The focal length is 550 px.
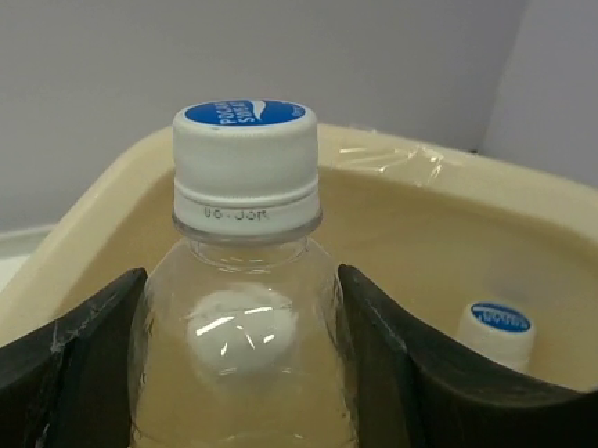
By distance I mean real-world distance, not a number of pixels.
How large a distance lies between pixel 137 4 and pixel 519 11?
1.062 feet

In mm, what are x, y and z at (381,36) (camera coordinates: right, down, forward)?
(70, -160, 468)

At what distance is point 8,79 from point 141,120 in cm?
11.0

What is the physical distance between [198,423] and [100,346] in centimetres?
3.1

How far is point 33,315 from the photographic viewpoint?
16.0cm

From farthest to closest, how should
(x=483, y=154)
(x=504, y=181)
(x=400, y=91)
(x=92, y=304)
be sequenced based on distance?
(x=483, y=154), (x=400, y=91), (x=504, y=181), (x=92, y=304)

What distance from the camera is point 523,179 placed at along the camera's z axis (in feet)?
0.640

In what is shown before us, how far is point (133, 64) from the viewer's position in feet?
1.403

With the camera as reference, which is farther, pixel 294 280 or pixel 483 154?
pixel 483 154

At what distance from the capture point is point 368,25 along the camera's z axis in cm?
45.8

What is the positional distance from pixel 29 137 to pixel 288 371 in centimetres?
41.7

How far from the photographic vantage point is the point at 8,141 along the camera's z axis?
0.449 meters

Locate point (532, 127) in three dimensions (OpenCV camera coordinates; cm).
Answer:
(20.9, -8.7, 50.3)

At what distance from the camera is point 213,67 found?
0.449 meters

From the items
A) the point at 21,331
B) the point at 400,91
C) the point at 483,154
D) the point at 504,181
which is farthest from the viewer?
the point at 483,154

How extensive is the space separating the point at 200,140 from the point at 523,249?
132mm

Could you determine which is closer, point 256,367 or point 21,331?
point 256,367

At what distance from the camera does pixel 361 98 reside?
0.514 m

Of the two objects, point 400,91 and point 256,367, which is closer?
point 256,367

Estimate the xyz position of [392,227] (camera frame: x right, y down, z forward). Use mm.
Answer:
(35, 1, 209)

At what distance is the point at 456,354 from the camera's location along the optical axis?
0.294 feet

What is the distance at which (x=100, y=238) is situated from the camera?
0.181 meters

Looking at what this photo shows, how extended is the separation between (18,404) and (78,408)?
0.023 meters
